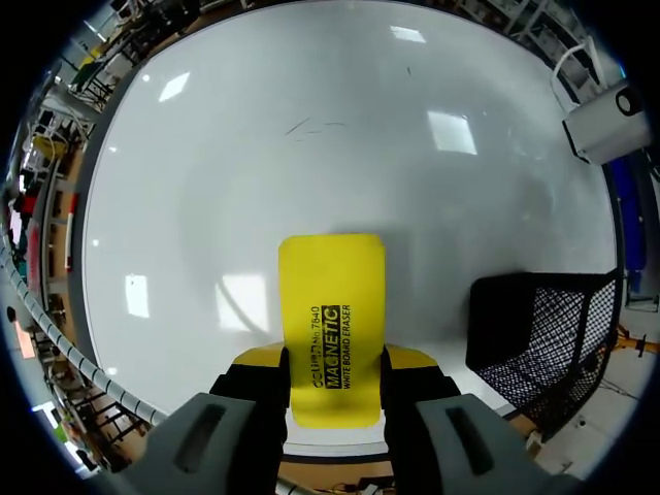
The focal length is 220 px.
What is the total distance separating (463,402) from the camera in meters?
0.048

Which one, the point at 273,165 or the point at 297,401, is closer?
the point at 297,401

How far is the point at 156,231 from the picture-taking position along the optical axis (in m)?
0.144

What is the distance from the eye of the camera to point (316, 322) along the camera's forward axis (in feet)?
0.296

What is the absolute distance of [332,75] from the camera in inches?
5.79

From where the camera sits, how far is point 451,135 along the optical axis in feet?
0.462

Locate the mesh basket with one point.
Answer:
[547,330]

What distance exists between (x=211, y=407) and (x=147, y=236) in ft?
0.581

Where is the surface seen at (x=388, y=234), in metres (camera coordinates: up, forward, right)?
(0.012, 0.138, 0.034)

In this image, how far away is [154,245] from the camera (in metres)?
0.143

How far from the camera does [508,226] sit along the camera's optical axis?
0.135 metres

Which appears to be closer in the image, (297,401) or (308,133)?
(297,401)

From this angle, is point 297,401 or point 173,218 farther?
point 173,218

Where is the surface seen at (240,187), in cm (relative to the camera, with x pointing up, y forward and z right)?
(4.8, 14.3, -6.9)

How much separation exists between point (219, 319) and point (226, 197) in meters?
0.090

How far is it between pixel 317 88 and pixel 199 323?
8.45 inches

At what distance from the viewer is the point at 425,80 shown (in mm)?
145

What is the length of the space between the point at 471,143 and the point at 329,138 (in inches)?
4.70
